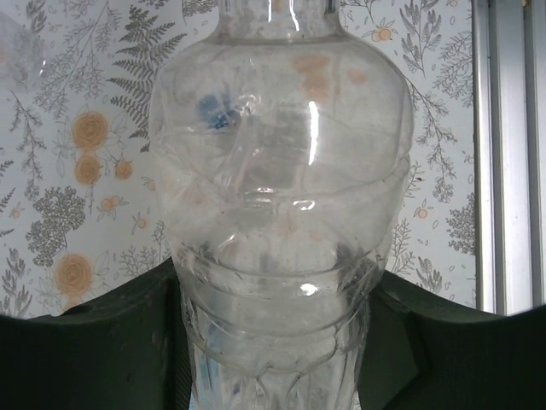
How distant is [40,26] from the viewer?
1.177ft

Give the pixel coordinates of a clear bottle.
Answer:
(281, 171)

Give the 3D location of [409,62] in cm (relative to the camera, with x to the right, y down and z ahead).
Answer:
(13.0, -13.2, 30.7)

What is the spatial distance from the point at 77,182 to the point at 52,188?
0.03 meters

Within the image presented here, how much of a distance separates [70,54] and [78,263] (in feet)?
0.72

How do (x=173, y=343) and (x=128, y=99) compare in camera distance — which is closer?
(x=173, y=343)

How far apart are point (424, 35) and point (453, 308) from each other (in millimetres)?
311

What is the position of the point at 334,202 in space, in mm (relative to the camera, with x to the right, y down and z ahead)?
(64, -4, 328)

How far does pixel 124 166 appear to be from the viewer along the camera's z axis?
0.34 metres

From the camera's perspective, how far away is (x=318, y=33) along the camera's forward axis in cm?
35.9

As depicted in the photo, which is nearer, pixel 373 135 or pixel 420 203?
pixel 420 203

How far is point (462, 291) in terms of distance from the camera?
28.8 centimetres

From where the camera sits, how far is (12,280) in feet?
1.12

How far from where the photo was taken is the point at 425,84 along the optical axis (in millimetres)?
304

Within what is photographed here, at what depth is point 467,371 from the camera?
0.05m

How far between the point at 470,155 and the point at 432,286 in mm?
121

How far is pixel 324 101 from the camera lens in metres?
0.34

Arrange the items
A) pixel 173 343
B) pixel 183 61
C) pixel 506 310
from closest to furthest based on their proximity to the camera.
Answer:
pixel 173 343 → pixel 506 310 → pixel 183 61
